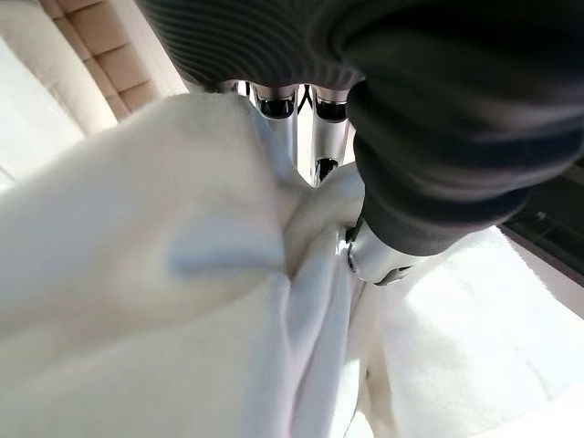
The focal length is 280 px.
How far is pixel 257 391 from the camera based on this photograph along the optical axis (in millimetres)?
100

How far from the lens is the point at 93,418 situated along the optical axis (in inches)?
3.71

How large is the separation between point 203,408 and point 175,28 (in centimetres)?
11.9

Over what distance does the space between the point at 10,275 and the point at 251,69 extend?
122 mm

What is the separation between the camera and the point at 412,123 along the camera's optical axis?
6.2 centimetres

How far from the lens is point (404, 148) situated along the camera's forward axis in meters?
0.065

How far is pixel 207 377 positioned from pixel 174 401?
0.041ft

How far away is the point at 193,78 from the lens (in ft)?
0.365

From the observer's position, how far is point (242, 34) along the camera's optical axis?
78mm

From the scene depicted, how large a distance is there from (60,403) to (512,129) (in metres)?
0.149

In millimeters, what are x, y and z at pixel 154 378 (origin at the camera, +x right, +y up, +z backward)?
(-50, -49, -100)

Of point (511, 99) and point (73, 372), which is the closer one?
point (511, 99)

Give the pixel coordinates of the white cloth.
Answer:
(154, 274)

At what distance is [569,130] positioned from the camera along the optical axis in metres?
0.057

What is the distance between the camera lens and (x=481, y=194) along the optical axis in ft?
0.227

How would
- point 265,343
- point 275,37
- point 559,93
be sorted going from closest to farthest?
point 559,93
point 275,37
point 265,343

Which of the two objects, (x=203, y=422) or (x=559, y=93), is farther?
(x=203, y=422)

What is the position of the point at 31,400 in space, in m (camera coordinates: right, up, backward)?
(-0.092, -0.056, -0.097)
